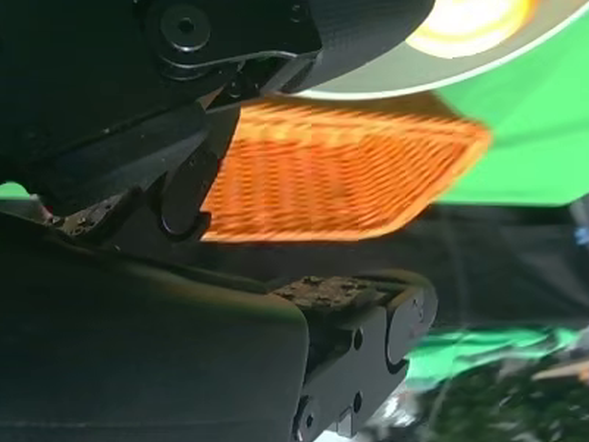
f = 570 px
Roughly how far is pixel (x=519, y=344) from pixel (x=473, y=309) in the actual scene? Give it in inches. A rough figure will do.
approximately 5 inches
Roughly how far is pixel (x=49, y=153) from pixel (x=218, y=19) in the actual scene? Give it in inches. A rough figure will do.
approximately 1 inch
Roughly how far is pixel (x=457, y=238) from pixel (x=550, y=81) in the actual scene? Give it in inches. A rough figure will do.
approximately 24 inches
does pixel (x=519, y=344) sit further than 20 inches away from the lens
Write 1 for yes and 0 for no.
1
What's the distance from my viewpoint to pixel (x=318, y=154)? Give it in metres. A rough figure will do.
approximately 0.51 metres
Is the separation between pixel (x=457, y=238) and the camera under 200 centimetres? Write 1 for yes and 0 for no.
1
